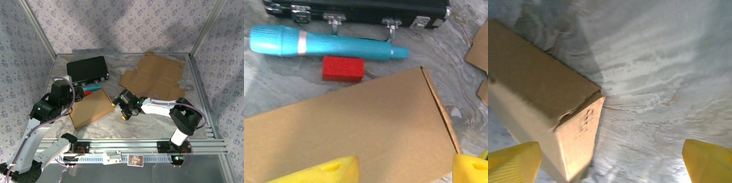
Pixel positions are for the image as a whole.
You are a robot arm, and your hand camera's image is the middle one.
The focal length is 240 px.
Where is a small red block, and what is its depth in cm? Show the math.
Position in the image: (342, 68)
Edges: (322, 68), (363, 71)
Apparent size = sqrt((363 - 322)**2 + (71 - 68)**2) = 41 px
Physical size ~ 6.0 cm
Depth = focal length * physical size / apparent size = 240 * 6.0 / 41 = 35.1 cm
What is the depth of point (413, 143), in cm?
32.9
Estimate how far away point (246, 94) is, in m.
0.33
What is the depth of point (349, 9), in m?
0.37
